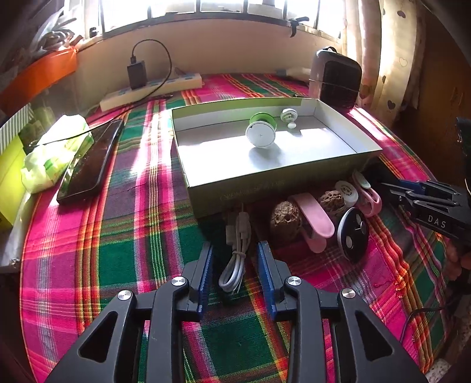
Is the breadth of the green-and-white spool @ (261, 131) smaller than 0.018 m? no
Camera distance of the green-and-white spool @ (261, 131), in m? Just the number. 0.188
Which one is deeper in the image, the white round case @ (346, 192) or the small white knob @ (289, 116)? small white knob
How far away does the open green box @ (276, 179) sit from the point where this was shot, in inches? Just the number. 5.5
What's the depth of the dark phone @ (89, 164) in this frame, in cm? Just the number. 17.2
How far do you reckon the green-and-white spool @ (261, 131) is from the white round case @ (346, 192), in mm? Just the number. 110
